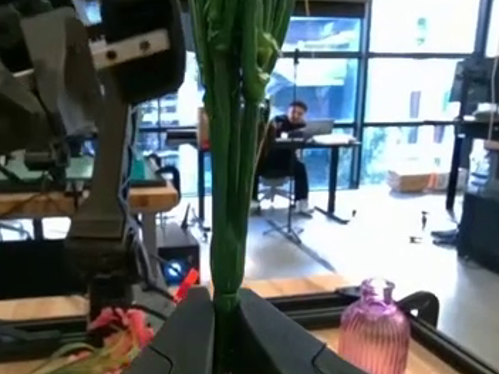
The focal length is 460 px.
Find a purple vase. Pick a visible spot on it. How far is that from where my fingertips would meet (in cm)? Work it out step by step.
Where the fingertips would meet: pixel (230, 310), depth ≈ 10.9 cm
Purple vase: pixel (374, 330), depth ≈ 40.8 cm
Forward = object depth - fingertip depth = 40.8 - 10.9 = 29.9 cm
Right of the fingertips ≈ 15.7 cm
Down from the fingertips ≈ 6.9 cm
Straight-line distance = √(forward² + right² + down²) = √(29.9² + 15.7² + 6.9²) = 34.5 cm
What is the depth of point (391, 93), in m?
4.510
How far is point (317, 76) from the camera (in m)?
4.477
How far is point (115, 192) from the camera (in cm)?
53.8
